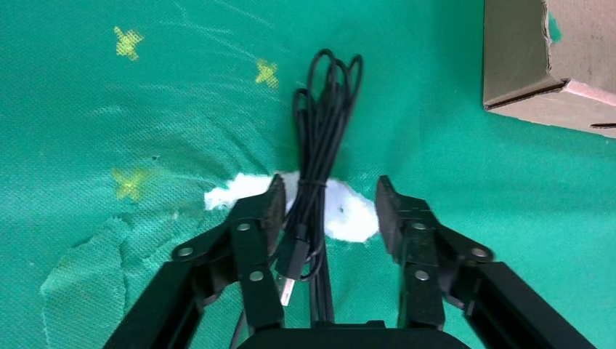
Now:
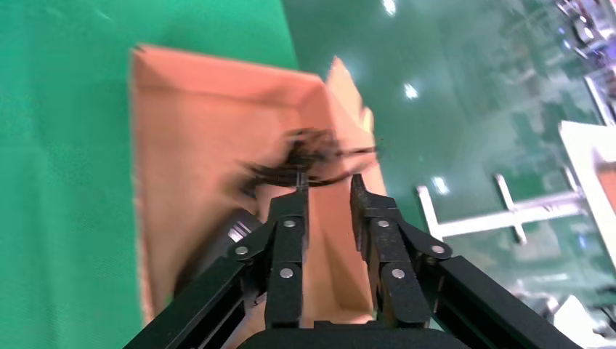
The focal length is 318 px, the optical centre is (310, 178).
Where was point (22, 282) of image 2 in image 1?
out of view
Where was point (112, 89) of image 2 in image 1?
out of view
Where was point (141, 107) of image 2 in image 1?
out of view
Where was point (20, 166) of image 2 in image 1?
out of view
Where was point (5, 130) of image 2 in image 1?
out of view
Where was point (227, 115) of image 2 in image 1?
out of view
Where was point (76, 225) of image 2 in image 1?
out of view
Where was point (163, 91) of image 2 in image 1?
out of view
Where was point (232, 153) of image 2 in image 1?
out of view
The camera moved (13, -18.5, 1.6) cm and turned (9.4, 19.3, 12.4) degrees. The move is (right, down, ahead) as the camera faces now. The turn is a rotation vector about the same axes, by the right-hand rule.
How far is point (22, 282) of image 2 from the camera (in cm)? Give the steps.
Same point in image 1: out of view, so can't triangulate
Depth ≈ 21.9 cm
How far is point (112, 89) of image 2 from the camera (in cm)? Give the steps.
Same point in image 1: out of view, so can't triangulate
Depth ≈ 28.9 cm
